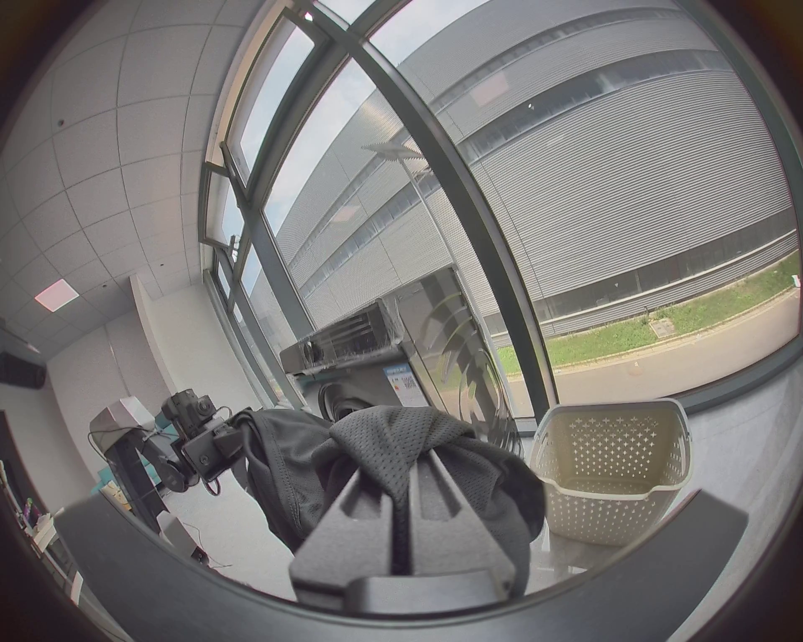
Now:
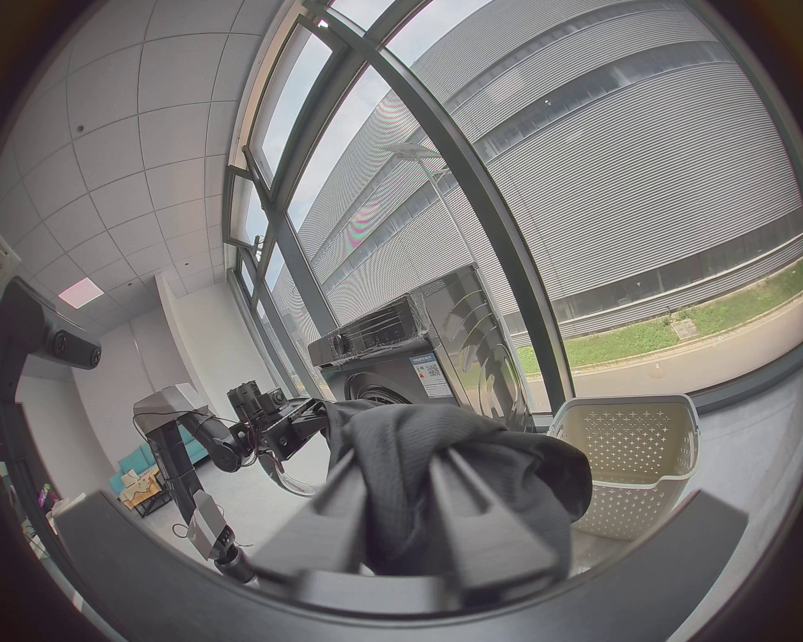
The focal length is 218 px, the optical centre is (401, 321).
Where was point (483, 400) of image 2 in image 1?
[463, 407]
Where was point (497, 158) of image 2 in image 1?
[479, 161]
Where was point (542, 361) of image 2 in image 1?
[523, 362]
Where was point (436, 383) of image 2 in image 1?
[412, 395]
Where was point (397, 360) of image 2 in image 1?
[371, 370]
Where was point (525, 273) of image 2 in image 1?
[507, 276]
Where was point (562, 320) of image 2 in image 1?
[542, 321]
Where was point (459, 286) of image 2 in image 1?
[437, 289]
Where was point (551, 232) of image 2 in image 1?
[533, 235]
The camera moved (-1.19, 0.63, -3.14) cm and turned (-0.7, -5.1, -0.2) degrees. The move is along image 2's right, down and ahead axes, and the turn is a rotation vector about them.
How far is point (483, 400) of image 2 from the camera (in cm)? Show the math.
Same point in image 1: (463, 407)
Lens distortion: small
With the camera's turn undone = (463, 407) rotated by (0.7, 5.1, 0.2) degrees = (484, 407)
Disparity in y = 407 − 400 = 7 px, too small to triangulate
Depth ≈ 48.3 cm
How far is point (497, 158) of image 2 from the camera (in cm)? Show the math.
Same point in image 1: (479, 161)
Lens distortion: too large to triangulate
Depth ≈ 60.1 cm
